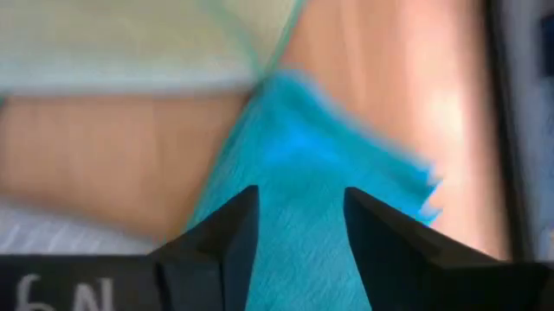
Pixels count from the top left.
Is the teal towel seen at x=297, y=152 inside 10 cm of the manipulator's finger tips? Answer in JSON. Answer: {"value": true}
